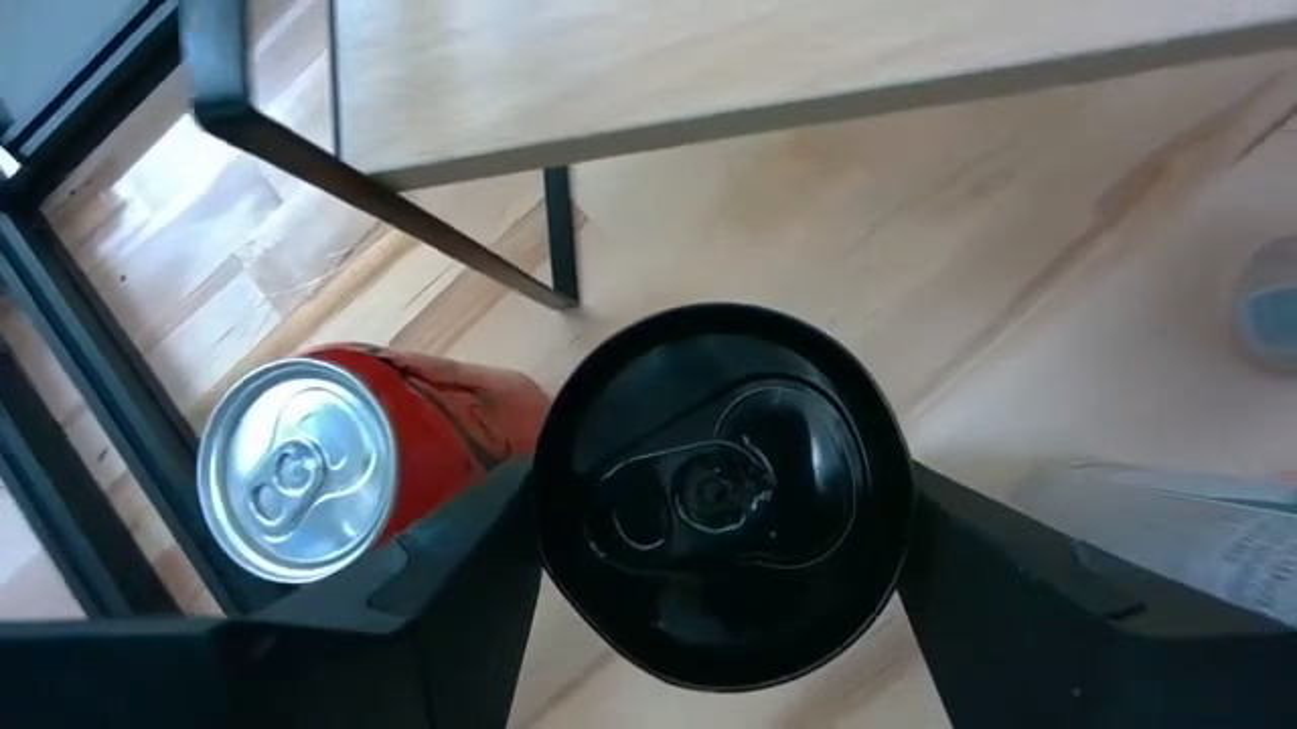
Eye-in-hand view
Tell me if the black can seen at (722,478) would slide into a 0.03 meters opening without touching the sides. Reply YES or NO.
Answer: NO.
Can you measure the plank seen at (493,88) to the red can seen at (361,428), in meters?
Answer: 0.084 meters.
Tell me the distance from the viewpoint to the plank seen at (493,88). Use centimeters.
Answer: 12.8 centimeters.
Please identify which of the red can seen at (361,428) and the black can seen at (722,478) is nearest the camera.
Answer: The black can.
